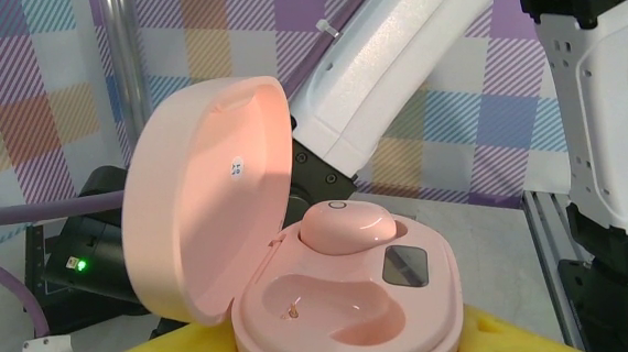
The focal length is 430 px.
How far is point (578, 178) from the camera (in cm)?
37.6
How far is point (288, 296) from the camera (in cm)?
7.3
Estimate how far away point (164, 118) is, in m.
0.061
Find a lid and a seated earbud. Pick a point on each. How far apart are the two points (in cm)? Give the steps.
Lid: at (204, 197), depth ≈ 7.6 cm
Seated earbud: at (347, 227), depth ≈ 8.8 cm
Gap across the image ≈ 2.6 cm
Depth gap = 8.8 - 7.6 = 1.2 cm
Straight-line distance = sqrt(gap across the image^2 + depth gap^2) = sqrt(2.6^2 + 1.2^2) = 2.9 cm
